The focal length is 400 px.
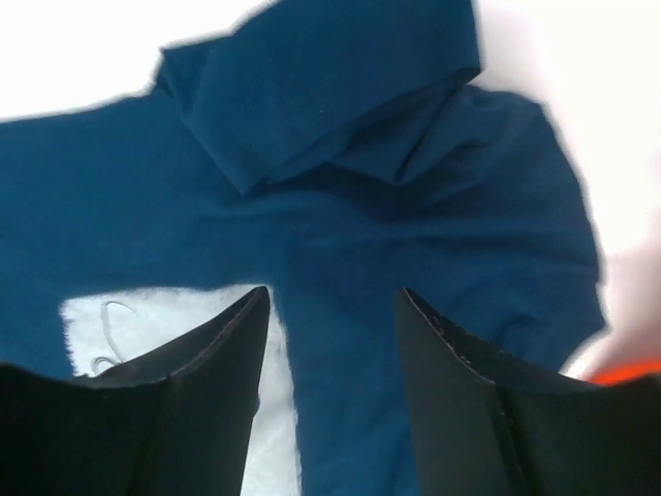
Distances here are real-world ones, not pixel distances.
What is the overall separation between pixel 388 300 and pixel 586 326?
9.9cm

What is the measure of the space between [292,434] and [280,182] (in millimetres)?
161

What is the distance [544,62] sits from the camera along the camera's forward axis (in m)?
0.186

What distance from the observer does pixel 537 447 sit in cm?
5.2

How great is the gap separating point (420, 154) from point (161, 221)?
16.0 centimetres

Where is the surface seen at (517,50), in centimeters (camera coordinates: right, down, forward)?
(8.7, -9.5, 18.7)

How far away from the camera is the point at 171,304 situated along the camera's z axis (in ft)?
0.867

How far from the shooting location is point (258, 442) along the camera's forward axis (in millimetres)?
269

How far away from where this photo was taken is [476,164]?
195 millimetres

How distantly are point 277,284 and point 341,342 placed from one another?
1.99 inches

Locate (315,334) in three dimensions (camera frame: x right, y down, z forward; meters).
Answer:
(-0.010, 0.048, 0.239)

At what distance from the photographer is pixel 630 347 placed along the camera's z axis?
7.83 inches

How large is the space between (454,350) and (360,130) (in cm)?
13.9

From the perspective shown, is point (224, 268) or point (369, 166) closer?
point (369, 166)

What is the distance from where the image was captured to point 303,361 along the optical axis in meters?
0.245

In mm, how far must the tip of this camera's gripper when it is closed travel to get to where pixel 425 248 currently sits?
82

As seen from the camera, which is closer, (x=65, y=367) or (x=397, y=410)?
(x=397, y=410)

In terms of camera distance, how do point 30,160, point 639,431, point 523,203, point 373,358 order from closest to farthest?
point 639,431
point 523,203
point 373,358
point 30,160

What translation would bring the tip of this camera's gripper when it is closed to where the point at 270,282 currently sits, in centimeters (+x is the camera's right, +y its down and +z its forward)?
(-3.5, 0.0, 9.1)

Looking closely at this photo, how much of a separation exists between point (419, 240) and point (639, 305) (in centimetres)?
11.0

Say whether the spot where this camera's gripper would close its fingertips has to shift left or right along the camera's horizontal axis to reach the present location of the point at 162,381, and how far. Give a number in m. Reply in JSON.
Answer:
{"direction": "left", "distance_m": 0.026}

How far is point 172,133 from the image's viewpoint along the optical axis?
0.782 feet

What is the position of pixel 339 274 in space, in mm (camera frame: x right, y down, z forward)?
(4, 12, 229)

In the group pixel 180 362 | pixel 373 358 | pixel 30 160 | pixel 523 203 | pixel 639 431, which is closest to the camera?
pixel 639 431

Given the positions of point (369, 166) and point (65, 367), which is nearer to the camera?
point (369, 166)

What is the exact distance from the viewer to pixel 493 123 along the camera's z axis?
18.6cm

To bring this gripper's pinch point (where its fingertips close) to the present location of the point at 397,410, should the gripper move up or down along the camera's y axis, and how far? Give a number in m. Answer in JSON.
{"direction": "down", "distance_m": 0.074}
